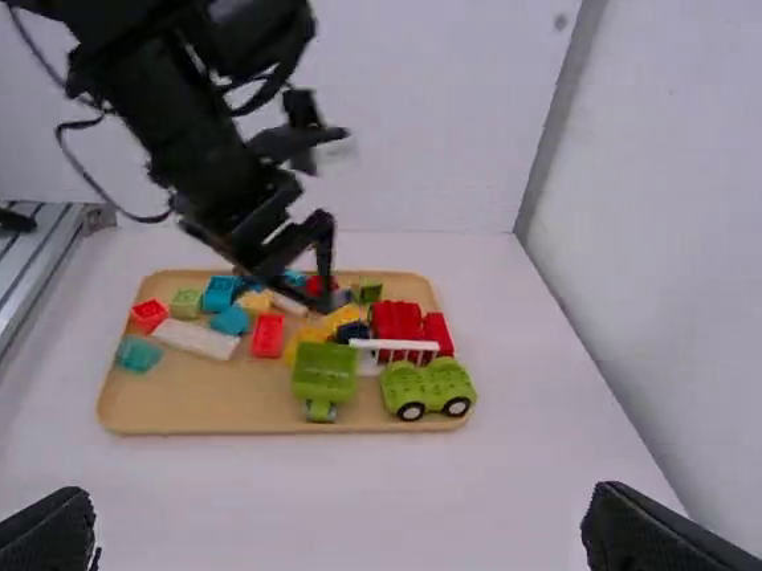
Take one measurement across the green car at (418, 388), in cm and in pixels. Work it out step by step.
Physical size ≈ 9.4 cm
Endpoints: (381, 392), (472, 384)
Size in the image = sqrt((472 - 381)^2 + (392 - 384)^2) = 91 px
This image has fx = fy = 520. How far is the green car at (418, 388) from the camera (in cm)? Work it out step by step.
Depth = focal length * physical size / size in the image = 520 * 9.4 / 91 = 53.7 cm
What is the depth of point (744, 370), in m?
0.45
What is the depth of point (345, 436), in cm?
51.5
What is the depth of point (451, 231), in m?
0.84
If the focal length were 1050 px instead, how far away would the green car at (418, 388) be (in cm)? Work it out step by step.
Depth = focal length * physical size / size in the image = 1050 * 9.4 / 91 = 108.5 cm
